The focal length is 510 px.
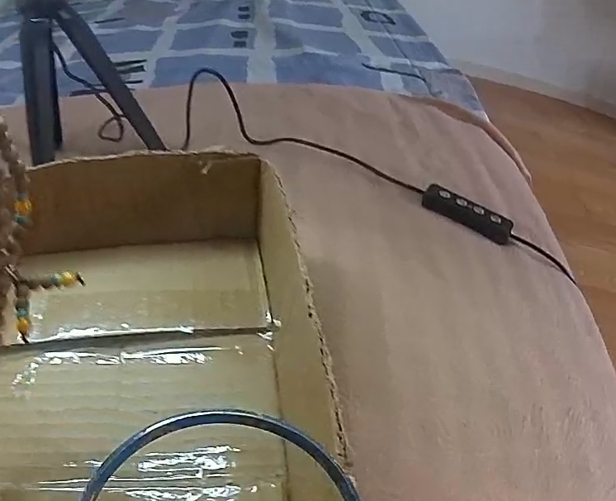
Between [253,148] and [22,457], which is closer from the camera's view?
[22,457]

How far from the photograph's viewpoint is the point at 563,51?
1.504 meters

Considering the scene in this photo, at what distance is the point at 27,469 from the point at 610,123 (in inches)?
75.96

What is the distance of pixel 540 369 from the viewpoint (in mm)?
272

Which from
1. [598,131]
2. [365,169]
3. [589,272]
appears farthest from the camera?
[598,131]

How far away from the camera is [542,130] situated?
1.364 metres

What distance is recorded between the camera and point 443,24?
149.4 cm

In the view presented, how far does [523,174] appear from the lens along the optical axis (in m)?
0.476

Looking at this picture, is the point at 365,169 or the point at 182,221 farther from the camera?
the point at 365,169

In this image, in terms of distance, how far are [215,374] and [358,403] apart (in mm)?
71

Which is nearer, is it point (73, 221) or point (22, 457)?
point (22, 457)

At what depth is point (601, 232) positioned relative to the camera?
3.294 feet

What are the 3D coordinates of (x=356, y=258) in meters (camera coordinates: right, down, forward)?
(0.030, 0.004, 0.321)

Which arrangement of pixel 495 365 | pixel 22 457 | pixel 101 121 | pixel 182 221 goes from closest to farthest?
pixel 22 457
pixel 495 365
pixel 182 221
pixel 101 121

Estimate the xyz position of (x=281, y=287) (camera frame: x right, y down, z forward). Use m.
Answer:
(-0.012, 0.018, 0.243)

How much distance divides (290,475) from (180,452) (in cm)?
5.0

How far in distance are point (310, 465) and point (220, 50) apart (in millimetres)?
603

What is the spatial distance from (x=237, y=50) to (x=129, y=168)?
439mm

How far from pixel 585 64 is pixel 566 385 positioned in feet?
5.539

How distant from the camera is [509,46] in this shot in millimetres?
1523

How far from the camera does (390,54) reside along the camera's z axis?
688 mm

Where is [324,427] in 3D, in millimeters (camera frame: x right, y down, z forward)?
(6, 60, 167)

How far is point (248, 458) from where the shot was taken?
20.4cm
